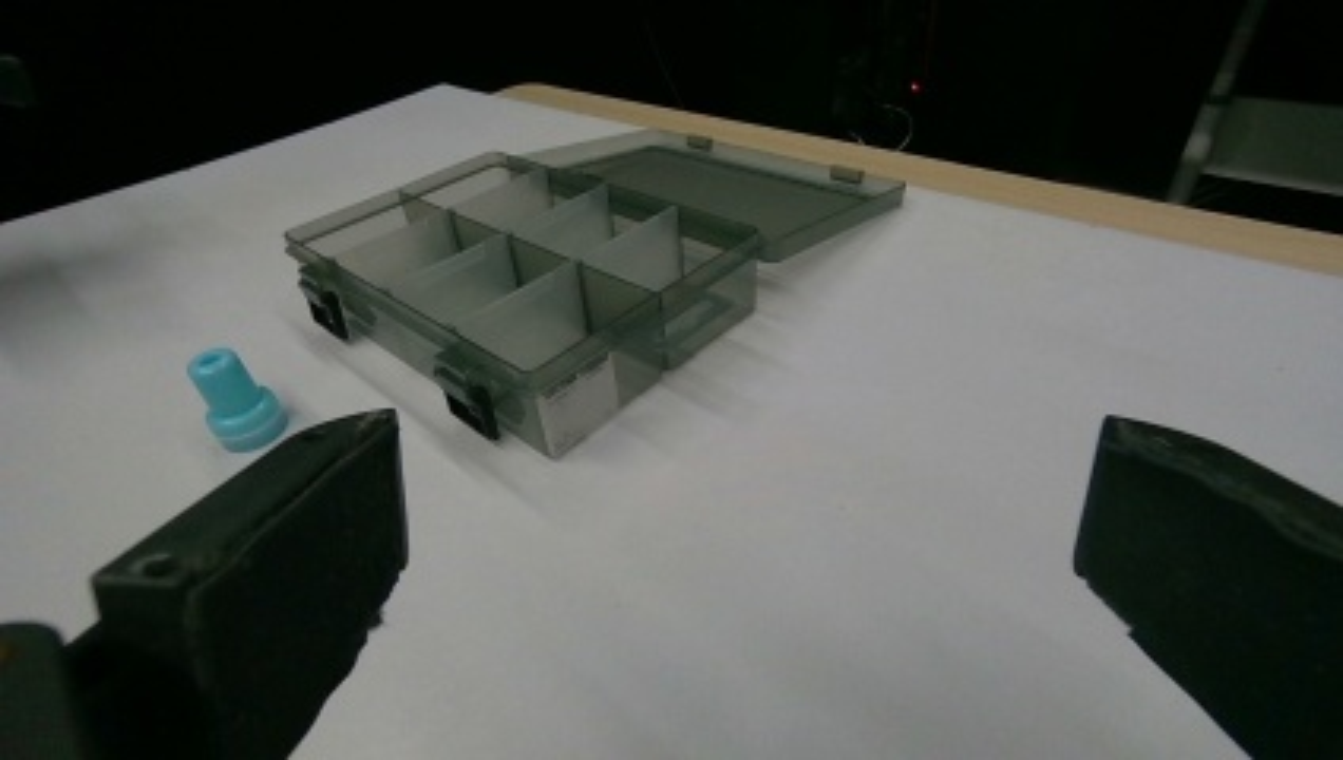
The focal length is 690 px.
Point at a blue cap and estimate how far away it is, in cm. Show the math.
Pixel: (245, 419)
Opposite edges: (210, 423), (252, 380)
Size in the image = sqrt((252 - 210)**2 + (423 - 380)**2) = 60 px
Actual size ~ 2.3 cm
Distance = focal length * actual size / size in the image = 690 * 2.3 / 60 = 26.4 cm
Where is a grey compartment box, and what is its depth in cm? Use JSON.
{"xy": [593, 299], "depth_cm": 29.5}
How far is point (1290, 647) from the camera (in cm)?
6.4
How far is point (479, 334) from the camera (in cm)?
26.5
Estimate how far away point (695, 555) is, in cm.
21.7
